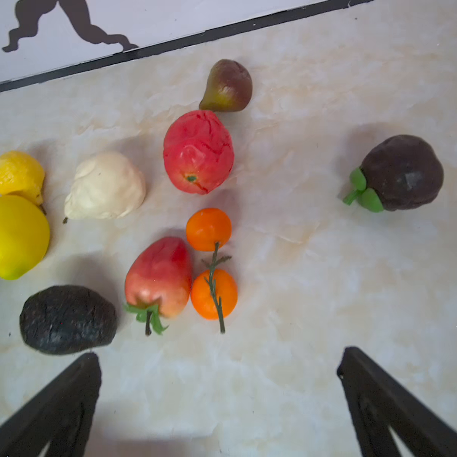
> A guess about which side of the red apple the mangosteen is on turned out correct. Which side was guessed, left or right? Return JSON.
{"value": "right"}
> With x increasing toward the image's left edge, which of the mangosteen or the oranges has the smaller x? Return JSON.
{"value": "the mangosteen"}
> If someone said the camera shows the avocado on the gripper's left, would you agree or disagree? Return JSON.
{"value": "agree"}
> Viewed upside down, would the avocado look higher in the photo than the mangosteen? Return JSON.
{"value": "yes"}
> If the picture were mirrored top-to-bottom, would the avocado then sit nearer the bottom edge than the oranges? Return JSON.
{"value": "no"}
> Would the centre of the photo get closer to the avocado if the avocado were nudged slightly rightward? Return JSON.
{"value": "yes"}
